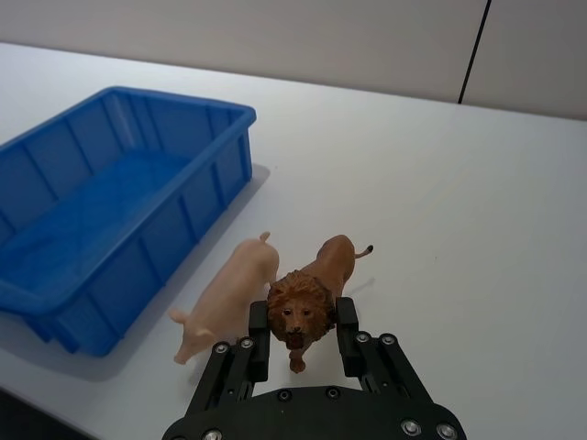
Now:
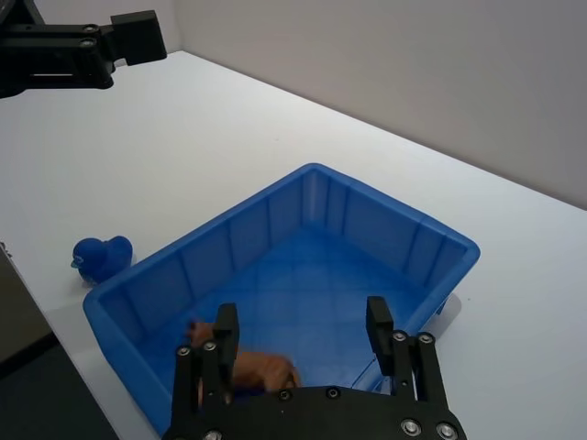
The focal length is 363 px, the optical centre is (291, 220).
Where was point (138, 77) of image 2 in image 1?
out of view
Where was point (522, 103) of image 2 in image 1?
[294, 11]
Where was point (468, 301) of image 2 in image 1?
[275, 169]
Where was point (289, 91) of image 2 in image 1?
[107, 58]
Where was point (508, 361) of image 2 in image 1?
[306, 196]
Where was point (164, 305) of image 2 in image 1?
out of view
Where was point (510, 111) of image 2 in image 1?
[288, 21]
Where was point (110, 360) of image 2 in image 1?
out of view
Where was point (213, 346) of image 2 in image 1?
on the gripper
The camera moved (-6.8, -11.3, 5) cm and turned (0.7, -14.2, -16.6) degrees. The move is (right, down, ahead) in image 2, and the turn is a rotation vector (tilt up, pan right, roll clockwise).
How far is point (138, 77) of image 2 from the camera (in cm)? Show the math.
In image 1: out of view, so can't triangulate
Depth by eye ~ 70.8 cm
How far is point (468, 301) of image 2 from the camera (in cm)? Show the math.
In image 1: (275, 169)
Lens distortion: small
Corrected for the turn = (275, 169) rotated by (-0.7, 14.2, 16.6) degrees = (380, 183)
Disparity in y = 183 - 301 = -118 px
Pixels from centre = 183 - 220 = -37 px
Depth = (focal length * move down - pixels from centre * move ahead) / disparity = (363 * (-11.3) - (-37) * 5) / (-118) = (-4101.9 - (-185)) / (-118) = -3916.9 / (-118) = 33.2 cm
